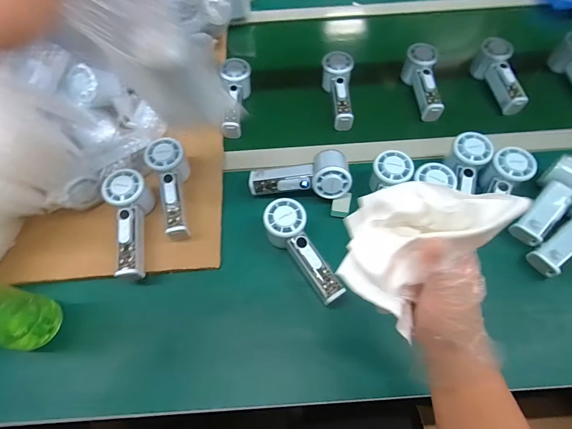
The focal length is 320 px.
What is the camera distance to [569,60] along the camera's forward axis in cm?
62.0

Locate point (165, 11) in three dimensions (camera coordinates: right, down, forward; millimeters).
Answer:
(-235, -395, 631)

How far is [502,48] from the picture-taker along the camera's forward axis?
1.966ft

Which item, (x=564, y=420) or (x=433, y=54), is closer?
(x=433, y=54)

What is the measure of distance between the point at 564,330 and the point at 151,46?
2.714 ft

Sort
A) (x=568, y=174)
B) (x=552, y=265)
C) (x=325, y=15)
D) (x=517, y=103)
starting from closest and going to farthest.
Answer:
(x=552, y=265)
(x=568, y=174)
(x=517, y=103)
(x=325, y=15)

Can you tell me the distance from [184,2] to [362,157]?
46.5 cm

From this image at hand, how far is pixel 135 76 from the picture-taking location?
665 mm

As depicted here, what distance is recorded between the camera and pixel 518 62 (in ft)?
2.369

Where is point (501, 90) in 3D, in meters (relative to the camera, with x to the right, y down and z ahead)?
(0.390, -0.225, 0.589)

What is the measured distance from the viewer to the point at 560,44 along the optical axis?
0.631 metres

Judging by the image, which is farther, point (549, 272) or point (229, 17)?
point (229, 17)

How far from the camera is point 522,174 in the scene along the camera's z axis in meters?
0.459

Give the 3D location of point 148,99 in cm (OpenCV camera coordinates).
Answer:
(-29.3, -24.4, 69.1)

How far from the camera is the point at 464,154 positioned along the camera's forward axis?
48.2 centimetres

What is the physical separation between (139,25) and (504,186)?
2.279 ft

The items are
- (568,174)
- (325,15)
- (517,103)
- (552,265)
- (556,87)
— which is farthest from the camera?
(325,15)

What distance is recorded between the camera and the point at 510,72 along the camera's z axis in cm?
58.3

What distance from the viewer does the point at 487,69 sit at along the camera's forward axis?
61.9 cm

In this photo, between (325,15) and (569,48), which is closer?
(569,48)

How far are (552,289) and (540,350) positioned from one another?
8.4 centimetres

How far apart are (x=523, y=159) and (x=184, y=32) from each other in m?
0.651
